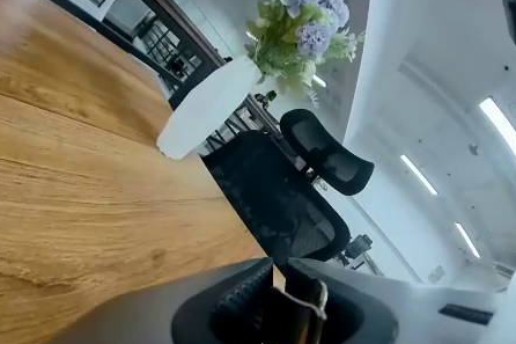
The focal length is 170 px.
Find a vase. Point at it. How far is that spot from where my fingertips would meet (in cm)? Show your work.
Where the fingertips would meet: at (290, 253), depth ≈ 11.0 cm
Vase: at (209, 108), depth ≈ 25.8 cm
Forward = object depth - fingertip depth = 25.8 - 11.0 = 14.8 cm
Right of the fingertips ≈ -11.7 cm
Down from the fingertips ≈ -15.6 cm
Total distance = √(forward² + right² + down²) = √(14.8² + (-11.7)² + (-15.6)²) = 24.5 cm
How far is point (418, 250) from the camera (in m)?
3.929
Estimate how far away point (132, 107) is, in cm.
26.3
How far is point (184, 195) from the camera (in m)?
0.242
